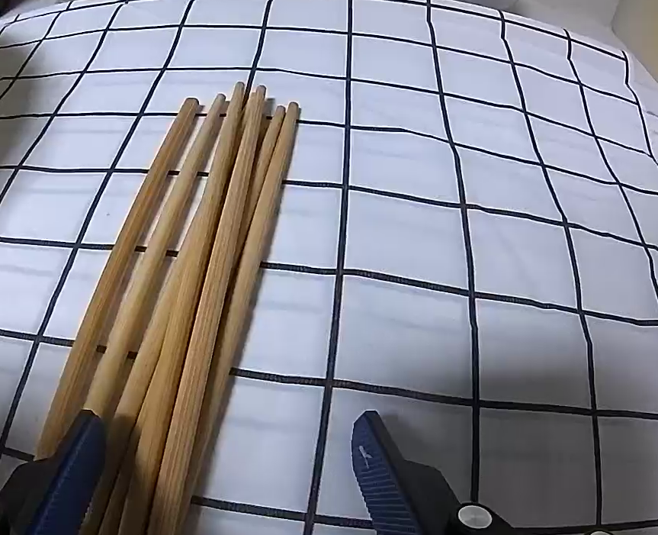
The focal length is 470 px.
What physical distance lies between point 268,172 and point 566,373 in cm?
13.1

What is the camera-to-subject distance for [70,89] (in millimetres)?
207

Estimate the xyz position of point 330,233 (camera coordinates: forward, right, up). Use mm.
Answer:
(165, 1, 12)

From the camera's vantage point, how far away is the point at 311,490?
4.54 inches

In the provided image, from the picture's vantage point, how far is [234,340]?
5.34 inches

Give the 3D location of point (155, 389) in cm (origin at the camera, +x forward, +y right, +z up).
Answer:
(12.2, -4.8, -3.4)

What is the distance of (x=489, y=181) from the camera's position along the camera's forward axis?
0.628 ft

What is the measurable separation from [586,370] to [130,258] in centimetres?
16.4

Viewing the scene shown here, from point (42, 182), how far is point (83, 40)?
0.394ft

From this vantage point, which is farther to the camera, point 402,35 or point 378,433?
point 402,35

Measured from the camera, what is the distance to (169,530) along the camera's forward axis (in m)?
0.101

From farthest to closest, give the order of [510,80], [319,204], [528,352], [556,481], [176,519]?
[510,80], [319,204], [528,352], [556,481], [176,519]

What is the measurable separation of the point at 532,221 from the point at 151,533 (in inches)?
6.89

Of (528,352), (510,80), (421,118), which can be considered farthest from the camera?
(510,80)

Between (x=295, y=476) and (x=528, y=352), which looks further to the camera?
(x=528, y=352)

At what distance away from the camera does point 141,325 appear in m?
0.137

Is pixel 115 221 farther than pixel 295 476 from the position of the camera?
Yes

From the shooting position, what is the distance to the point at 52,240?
15.2 cm

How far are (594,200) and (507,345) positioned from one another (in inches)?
3.91

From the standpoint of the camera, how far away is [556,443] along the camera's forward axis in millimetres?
131

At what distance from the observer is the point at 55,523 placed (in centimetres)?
6.6

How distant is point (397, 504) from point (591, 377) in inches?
3.95

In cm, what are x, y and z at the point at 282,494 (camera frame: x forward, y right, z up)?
(11.3, -1.0, -6.0)
